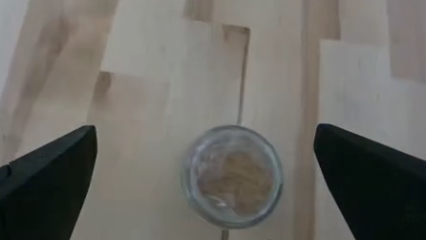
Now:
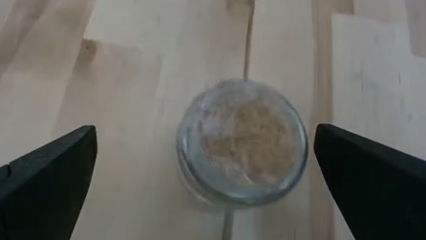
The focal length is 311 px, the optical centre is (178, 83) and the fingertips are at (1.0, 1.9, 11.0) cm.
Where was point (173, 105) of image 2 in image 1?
[178, 130]
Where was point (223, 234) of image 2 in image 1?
out of view
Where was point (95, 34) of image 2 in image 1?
[110, 67]
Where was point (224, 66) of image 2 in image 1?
[223, 94]
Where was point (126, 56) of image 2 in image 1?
[136, 86]
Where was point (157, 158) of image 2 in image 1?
[165, 176]
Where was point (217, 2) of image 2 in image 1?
[215, 32]
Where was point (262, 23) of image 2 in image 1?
[256, 50]
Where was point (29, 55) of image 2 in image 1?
[55, 87]
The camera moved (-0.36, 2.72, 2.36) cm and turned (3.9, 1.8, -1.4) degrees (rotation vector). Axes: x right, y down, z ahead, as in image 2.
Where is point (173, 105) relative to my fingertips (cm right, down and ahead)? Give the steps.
Match in image 1: (178, 130)
Lens distortion: small
Corrected for the turn = (178, 130) rotated by (-3.9, -1.8, 1.4) degrees = (167, 152)
Parallax in y = 152 - 105 = 47 px
Pixels from centre = 152 - 83 = 69 px
Depth = (focal length * move down - pixels from centre * move ahead) / parallax = (311 * 2.72 - 69 * 2.36) / 47 = (845.92 - 162.84) / 47 = 683.08 / 47 = 14.5 cm
Right of the camera = (x - centre x) * depth / focal length = (173 - 178) * 14.5 / 311 = -0.2 cm
Down from the camera = (y - centre y) * depth / focal length = (105 - 83) * 14.5 / 311 = 1.0 cm
From the fingertips = (right, down, depth) - fingertips = (-0.2, 1.0, 14.5) - (1.0, 1.9, 11.0) = (-1.2, -0.9, 3.5) cm
Would closing now pinch that exact spot? no
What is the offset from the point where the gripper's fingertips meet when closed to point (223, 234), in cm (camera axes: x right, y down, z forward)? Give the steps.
Match in image 1: out of view, so can't triangulate
Depth: about 12.8 cm
Right of the camera = (x - centre x) * depth / focal length = (223 - 178) * 12.8 / 311 = 1.9 cm
Down from the camera = (y - centre y) * depth / focal length = (234 - 83) * 12.8 / 311 = 6.2 cm
From the fingertips = (right, down, depth) - fingertips = (1.9, 6.2, 12.8) - (1.0, 1.9, 11.0) = (0.9, 4.3, 1.8) cm
Would closing now pinch that exact spot? no
